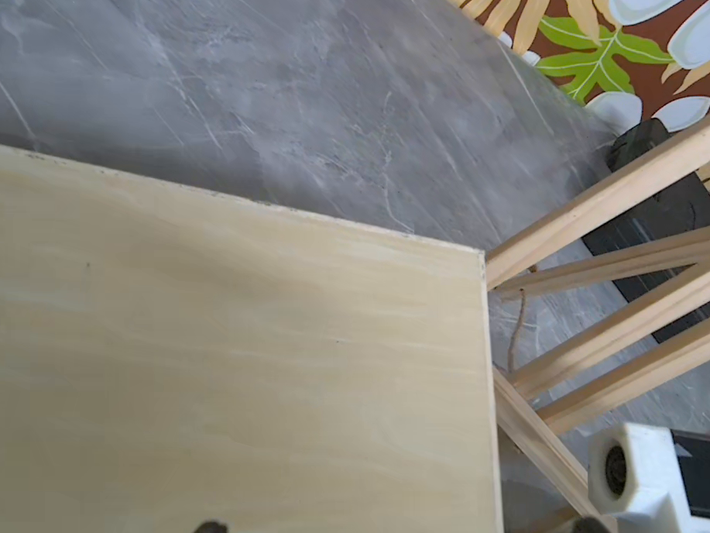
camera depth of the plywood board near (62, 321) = 0.184 metres
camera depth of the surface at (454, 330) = 0.224 metres
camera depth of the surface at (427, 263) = 0.230 metres
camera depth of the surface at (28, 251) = 0.188 metres
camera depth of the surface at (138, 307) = 0.192 metres
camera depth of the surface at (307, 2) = 0.431 metres
